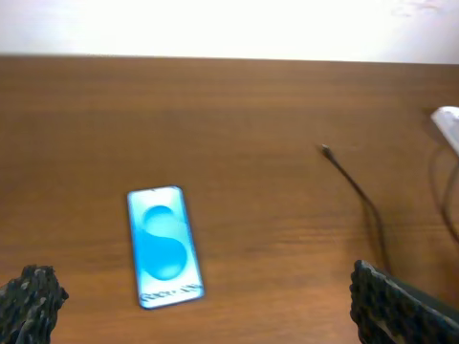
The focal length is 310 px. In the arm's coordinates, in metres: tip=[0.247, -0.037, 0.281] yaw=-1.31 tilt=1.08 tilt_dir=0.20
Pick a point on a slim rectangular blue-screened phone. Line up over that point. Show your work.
Slim rectangular blue-screened phone: at (167, 275)
Where the gripper would land: below the picture
Offset right in the picture ≈ -0.010 m
Offset up in the picture ≈ 0.089 m
Picture right, in the arm's axes = (cos(yaw), sin(yaw)) = (cos(-1.31), sin(-1.31)) = (0.258, -0.966)
Picture up, in the arm's axes = (-sin(yaw), cos(yaw)) = (0.966, 0.258)
Move = offset right · picture right + offset up · picture up = -0.010 · (0.258, -0.966) + 0.089 · (0.966, 0.258) = (0.083, 0.033) m
Target = tip + move = (0.247, -0.037) + (0.083, 0.033) = (0.330, -0.004) m
Distance to move = √(0.083² + 0.033²) = 0.089 m
Lined up before moving (within 0.02 m)? 0.089 ≥ 0.02, so no
